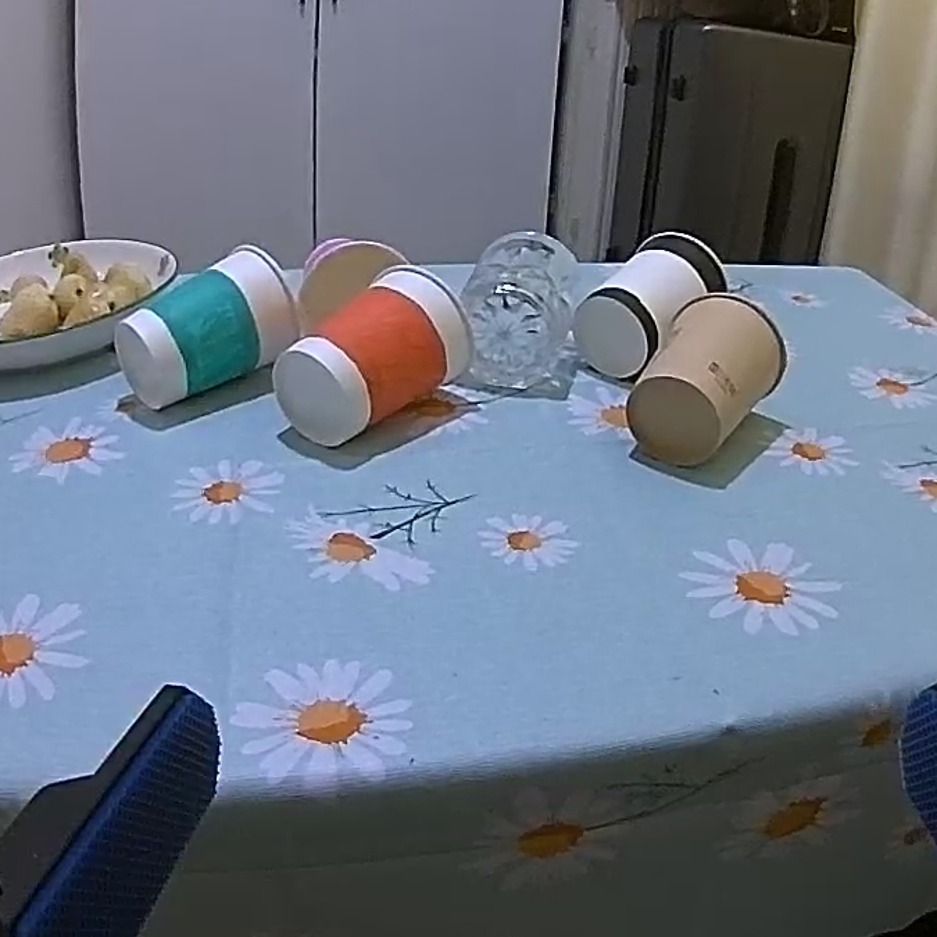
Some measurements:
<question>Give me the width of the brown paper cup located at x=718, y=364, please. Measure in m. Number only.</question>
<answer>0.055</answer>
